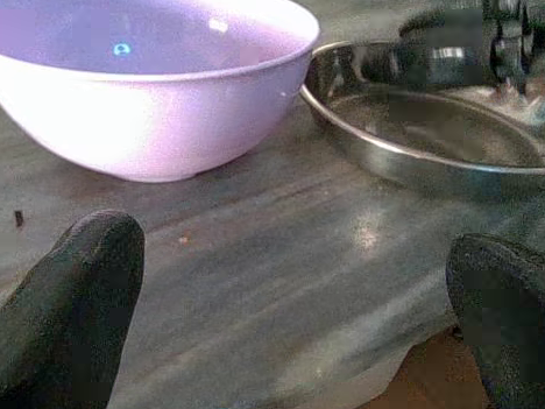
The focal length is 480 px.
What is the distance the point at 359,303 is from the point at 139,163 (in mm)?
94

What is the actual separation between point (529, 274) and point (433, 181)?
13.1 centimetres

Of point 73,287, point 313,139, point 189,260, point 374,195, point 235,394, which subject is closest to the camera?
point 73,287

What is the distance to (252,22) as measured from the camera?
24.6 cm

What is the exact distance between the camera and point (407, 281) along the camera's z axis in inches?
6.62

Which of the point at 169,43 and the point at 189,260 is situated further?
the point at 169,43

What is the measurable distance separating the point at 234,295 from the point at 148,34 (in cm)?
15.9

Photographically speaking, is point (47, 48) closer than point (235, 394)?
No

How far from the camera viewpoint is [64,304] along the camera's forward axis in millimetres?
65

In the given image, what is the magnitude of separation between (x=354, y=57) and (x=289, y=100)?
0.369 feet

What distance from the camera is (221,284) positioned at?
0.158 m

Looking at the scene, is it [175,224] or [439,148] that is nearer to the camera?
[175,224]

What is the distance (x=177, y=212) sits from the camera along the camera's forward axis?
7.32 inches

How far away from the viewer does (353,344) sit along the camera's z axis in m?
0.145

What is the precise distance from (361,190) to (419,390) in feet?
2.731

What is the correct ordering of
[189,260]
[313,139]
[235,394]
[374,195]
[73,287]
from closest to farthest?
[73,287] → [235,394] → [189,260] → [374,195] → [313,139]

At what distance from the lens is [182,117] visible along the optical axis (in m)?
0.159

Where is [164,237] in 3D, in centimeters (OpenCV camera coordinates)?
(-4.0, 1.2, 17.4)

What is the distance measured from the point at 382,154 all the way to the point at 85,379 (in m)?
0.162

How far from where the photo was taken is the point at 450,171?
0.642 feet

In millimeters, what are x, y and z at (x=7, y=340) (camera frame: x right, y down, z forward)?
(-34, 17, 59)

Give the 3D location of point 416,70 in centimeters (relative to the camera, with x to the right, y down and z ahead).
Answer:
(7.9, -7.4, 26.2)

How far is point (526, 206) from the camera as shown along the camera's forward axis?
21.0 cm
